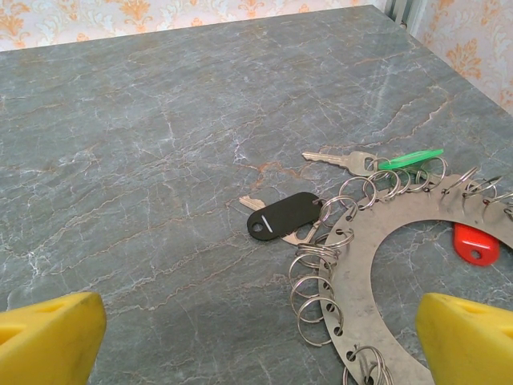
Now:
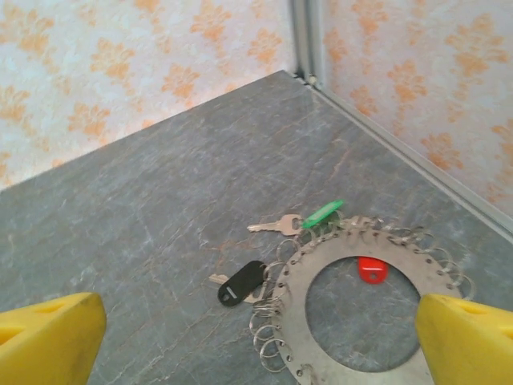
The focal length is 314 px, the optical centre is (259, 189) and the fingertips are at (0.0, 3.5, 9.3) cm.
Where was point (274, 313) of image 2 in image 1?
[324, 266]
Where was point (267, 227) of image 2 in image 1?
[329, 159]
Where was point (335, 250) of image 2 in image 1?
[423, 208]
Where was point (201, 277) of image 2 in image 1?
[228, 196]
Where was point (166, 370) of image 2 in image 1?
[153, 299]
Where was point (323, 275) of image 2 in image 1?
[400, 235]
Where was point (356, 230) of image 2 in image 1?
[457, 191]
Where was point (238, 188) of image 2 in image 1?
[297, 109]
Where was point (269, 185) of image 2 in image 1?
[339, 115]
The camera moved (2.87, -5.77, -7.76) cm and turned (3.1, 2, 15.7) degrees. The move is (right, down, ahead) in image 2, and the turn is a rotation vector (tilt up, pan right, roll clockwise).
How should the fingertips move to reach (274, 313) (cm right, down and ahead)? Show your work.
In image 1: (324, 266)
Lens distortion: small
Corrected for the turn = (324, 266) rotated by (-3.1, -2, -15.7) degrees = (334, 264)
Disparity in x = 334 - 274 = 60 px
Pixels from centre = 334 - 259 = 75 px
Depth = (focal length × move right - pixels from centre × move ahead) / disparity = (314 × 2.87 - 75 × (-7.76)) / 60 = (901.18 - (-582)) / 60 = 1483.18 / 60 = 24.7 cm
Right of the camera = (x - centre x) × depth / focal length = (274 - 259) × 24.7 / 314 = 1.2 cm
Down from the camera = (y - centre y) × depth / focal length = (313 - 189) × 24.7 / 314 = 9.8 cm
From the fingertips = (right, down, depth) - fingertips = (1.2, 9.8, 24.7) - (0.0, 3.5, 9.3) = (1.2, 6.3, 15.4) cm
Between the fingers? no
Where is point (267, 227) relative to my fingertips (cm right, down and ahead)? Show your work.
In image 1: (329, 159)
Lens distortion: small
Corrected for the turn = (329, 159) rotated by (-3.1, -2, -15.7) degrees = (309, 160)
Disparity in y = 160 - 227 = -67 px
Pixels from centre = 160 - 189 = -29 px
Depth = (focal length × move down - pixels from centre × move ahead) / disparity = (314 × (-5.77) - (-29) × (-7.76)) / (-67) = (-1811.78 - 225.04) / (-67) = -2036.82 / (-67) = 30.4 cm
Right of the camera = (x - centre x) × depth / focal length = (267 - 259) × 30.4 / 314 = 0.8 cm
Down from the camera = (y - centre y) × depth / focal length = (227 - 189) × 30.4 / 314 = 3.7 cm
From the fingertips = (right, down, depth) - fingertips = (0.8, 3.7, 30.4) - (0.0, 3.5, 9.3) = (0.8, 0.2, 21.1) cm
Between the fingers? no
